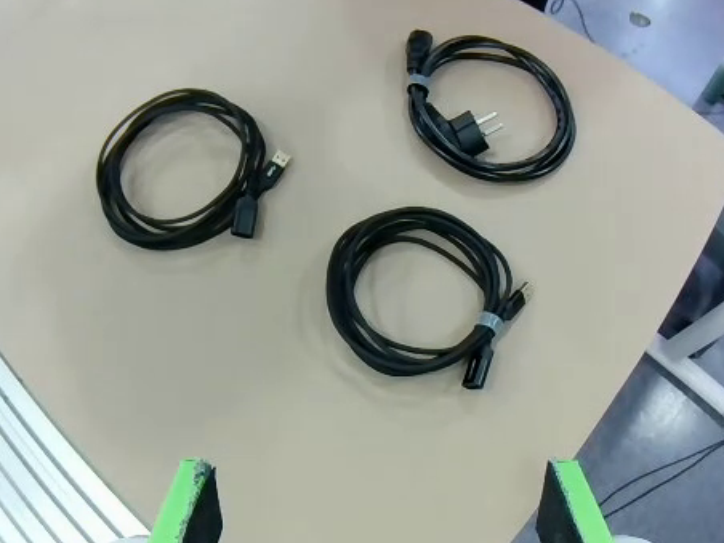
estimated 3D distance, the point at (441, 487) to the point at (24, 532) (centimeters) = 46
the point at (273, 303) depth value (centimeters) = 44
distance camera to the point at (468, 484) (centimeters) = 38
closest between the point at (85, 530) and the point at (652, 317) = point at (652, 317)
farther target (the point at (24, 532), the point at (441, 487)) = point at (24, 532)
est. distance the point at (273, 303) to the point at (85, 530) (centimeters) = 33
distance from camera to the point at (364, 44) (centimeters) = 54
